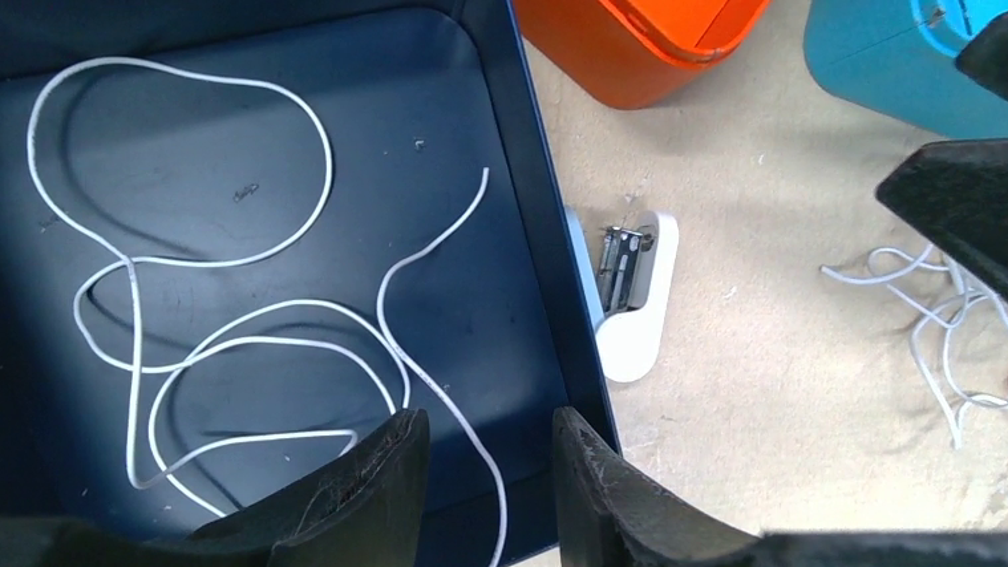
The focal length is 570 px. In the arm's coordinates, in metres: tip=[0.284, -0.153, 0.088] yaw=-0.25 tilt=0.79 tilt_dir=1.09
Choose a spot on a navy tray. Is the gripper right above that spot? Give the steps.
Navy tray: pixel (160, 142)
Where the gripper would land: (453, 375)
Offset right in the picture ≈ -0.100 m
Offset up in the picture ≈ 0.083 m
Picture right, in the arm's axes = (cos(yaw), sin(yaw)) = (cos(-0.25), sin(-0.25)) = (0.969, -0.247)
Picture up, in the arm's axes = (-sin(yaw), cos(yaw)) = (0.247, 0.969)
Move = offset right * picture right + offset up * picture up = -0.100 * (0.969, -0.247) + 0.083 * (0.247, 0.969) = (-0.076, 0.105) m
Goal = tip + move = (0.284, -0.153) + (-0.076, 0.105) = (0.208, -0.048) m
Distance to move = sqrt((-0.076)^2 + 0.105^2) = 0.130 m
Lined up (within 0.02 m)? 0.130 >= 0.02, so no
